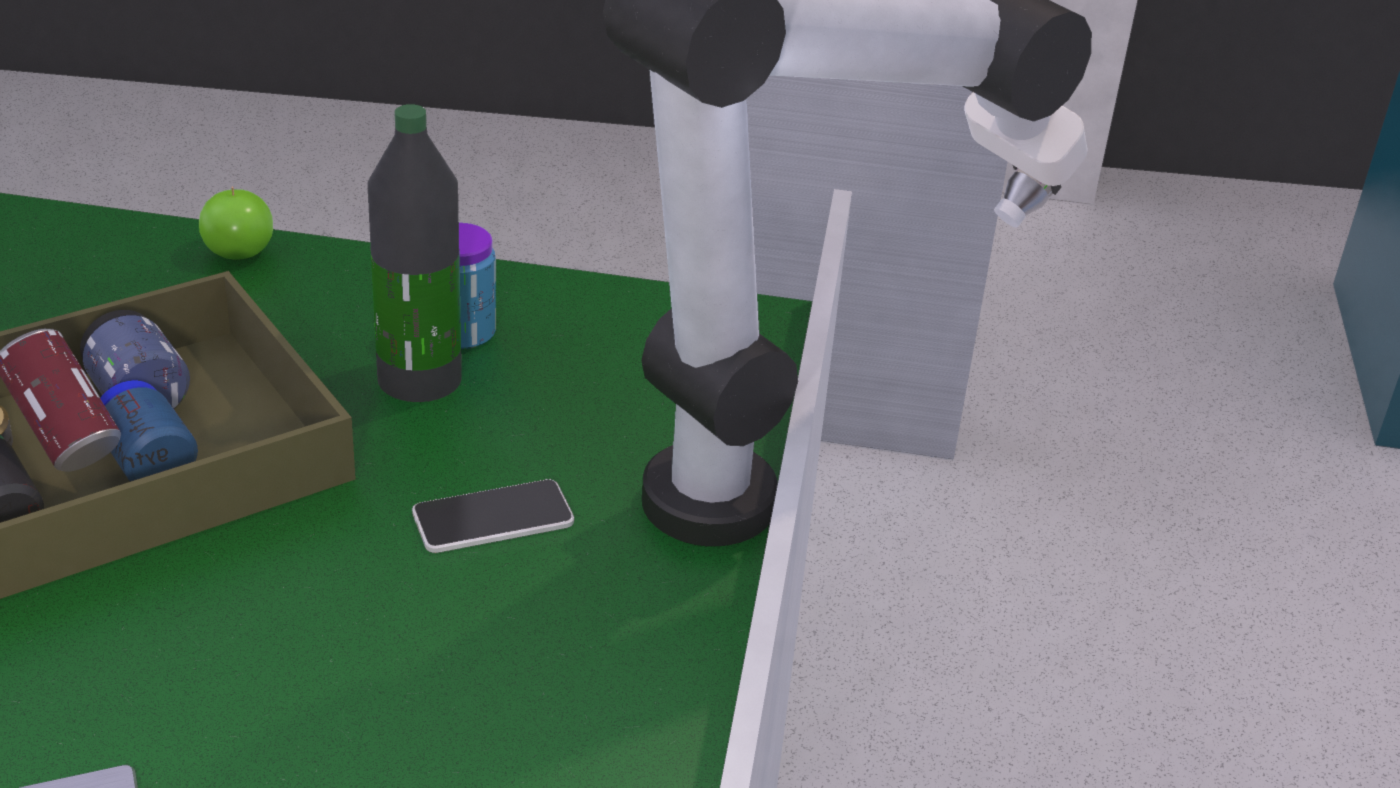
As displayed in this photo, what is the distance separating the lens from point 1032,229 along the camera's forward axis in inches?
152.79

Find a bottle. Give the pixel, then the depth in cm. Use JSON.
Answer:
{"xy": [415, 264], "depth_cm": 176.8}

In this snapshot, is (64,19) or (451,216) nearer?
(451,216)

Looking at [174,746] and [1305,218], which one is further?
[1305,218]

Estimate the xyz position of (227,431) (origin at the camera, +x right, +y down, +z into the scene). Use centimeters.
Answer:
(-47.2, 3.8, 179.9)

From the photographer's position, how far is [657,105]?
1455 mm

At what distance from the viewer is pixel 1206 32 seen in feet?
12.898

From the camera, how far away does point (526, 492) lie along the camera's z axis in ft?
5.714

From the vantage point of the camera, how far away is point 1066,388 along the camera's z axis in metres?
3.396

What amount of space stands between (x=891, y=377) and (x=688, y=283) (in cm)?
159.3

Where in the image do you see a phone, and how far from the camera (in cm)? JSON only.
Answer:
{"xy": [492, 515], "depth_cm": 171.0}

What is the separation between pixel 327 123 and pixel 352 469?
8.145ft

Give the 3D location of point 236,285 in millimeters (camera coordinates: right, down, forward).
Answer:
(-486, -114, 1886)

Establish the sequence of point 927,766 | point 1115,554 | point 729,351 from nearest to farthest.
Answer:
1. point 729,351
2. point 927,766
3. point 1115,554

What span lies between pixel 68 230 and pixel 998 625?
1.526 meters

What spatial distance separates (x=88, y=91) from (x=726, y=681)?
3.090 m

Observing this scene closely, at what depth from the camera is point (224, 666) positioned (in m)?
1.538

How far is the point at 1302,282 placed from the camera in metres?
3.769

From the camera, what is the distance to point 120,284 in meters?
2.010
